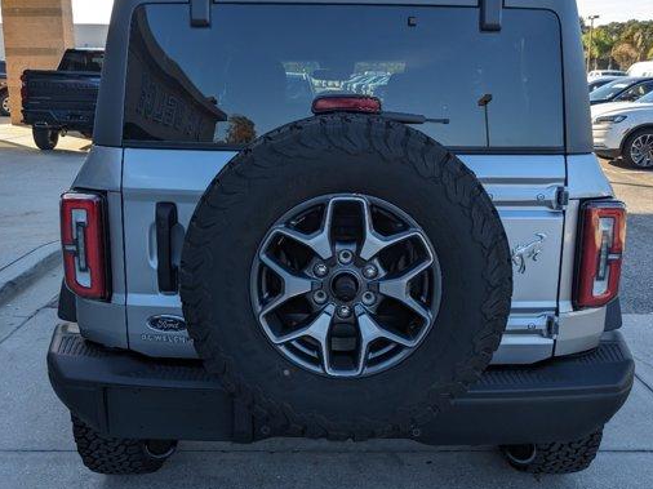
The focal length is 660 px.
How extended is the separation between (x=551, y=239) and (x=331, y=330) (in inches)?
32.6

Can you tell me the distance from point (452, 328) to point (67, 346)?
1.38 meters

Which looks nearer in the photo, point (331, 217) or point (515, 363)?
point (331, 217)

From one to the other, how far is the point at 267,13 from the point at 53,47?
16.1 metres

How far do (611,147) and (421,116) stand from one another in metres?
11.1

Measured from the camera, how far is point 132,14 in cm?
225

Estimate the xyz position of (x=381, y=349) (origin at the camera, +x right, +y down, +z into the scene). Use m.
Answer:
(0.17, 0.33, 2.06)

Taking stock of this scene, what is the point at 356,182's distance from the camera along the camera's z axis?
1.91 m

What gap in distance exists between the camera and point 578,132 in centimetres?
230

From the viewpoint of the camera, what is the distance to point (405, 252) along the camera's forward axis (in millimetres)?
2063

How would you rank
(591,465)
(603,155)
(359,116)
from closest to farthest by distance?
(359,116) < (591,465) < (603,155)

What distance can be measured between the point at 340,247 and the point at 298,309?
26 centimetres

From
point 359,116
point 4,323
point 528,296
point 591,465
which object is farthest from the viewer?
point 4,323

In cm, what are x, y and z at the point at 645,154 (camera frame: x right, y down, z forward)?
(581, -165, 1212)

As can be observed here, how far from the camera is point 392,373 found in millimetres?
1990

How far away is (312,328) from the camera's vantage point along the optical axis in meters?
2.00

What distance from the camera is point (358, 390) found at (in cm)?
198

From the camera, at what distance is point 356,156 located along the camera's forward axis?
1885 millimetres

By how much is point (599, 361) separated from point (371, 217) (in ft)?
3.41

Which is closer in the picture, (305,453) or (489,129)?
(489,129)

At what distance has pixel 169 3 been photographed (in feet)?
7.36

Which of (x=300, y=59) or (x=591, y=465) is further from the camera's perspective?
(x=591, y=465)

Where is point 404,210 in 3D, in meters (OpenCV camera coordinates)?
(0.23, -0.10, 1.94)
